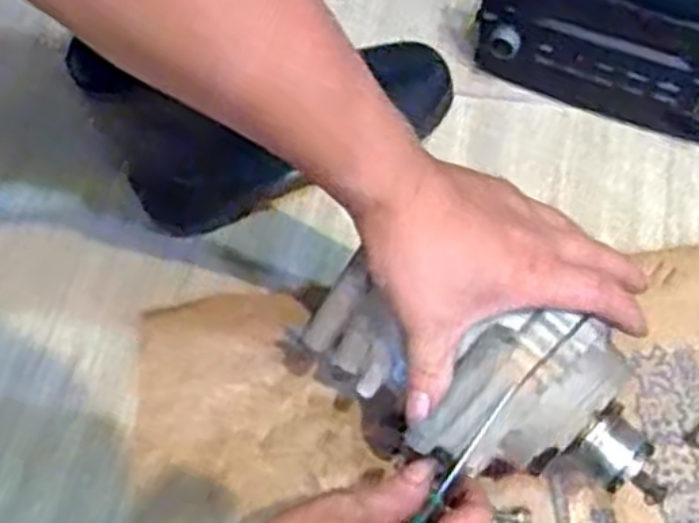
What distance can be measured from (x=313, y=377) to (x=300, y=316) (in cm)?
4.7

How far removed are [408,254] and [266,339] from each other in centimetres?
21.9

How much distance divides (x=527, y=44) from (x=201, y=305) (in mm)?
310

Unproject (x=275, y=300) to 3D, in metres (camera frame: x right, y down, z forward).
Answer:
(-0.051, 0.027, 0.631)

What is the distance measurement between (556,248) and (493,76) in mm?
305

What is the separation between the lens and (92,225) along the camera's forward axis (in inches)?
26.91

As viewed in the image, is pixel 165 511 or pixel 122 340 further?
pixel 122 340

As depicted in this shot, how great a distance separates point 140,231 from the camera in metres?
0.68

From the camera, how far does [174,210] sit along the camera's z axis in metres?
0.62

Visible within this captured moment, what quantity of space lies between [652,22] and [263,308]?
0.33m

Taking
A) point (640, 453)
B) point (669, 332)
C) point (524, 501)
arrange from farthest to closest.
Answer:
1. point (669, 332)
2. point (524, 501)
3. point (640, 453)

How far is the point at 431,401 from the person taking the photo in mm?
448

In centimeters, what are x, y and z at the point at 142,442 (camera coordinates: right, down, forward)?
(-13.2, 11.6, 57.9)

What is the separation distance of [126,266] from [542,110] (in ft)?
1.11

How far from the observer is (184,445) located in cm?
57.5

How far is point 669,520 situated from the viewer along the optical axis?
0.53m

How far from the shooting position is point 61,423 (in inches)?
23.35

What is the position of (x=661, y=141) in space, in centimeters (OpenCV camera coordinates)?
(23.9, -9.1, 69.4)

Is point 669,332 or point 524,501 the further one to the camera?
point 669,332

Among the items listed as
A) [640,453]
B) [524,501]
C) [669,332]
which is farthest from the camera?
[669,332]

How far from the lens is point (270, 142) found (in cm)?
39.5

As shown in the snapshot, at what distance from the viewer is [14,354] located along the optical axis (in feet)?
2.06
